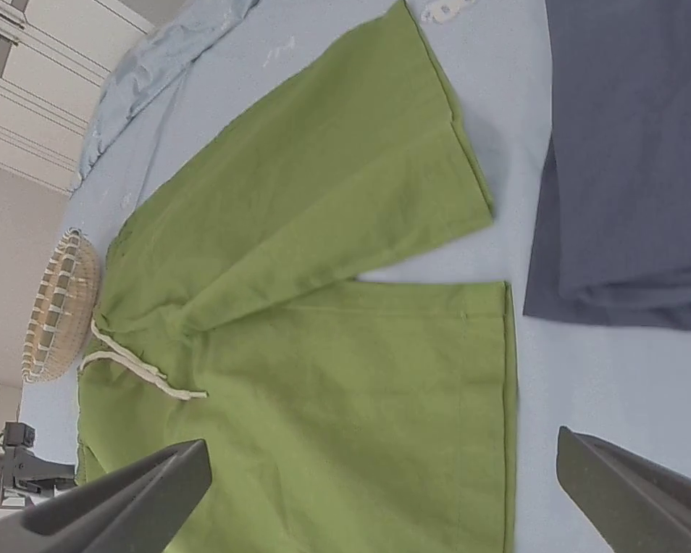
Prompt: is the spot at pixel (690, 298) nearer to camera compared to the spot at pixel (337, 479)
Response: yes

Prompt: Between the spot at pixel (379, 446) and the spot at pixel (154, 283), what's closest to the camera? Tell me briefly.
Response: That's the spot at pixel (379, 446).

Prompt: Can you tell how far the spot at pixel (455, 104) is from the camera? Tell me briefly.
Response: Somewhere near 21.2 cm.

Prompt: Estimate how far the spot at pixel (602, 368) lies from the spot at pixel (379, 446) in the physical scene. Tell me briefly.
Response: roughly 11.2 cm

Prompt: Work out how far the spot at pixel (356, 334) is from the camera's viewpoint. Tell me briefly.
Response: Somewhere near 21.3 cm.

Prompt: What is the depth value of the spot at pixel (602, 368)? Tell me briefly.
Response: The depth is 13.3 cm.

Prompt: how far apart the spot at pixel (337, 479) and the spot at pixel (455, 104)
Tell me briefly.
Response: It's about 22.8 cm.

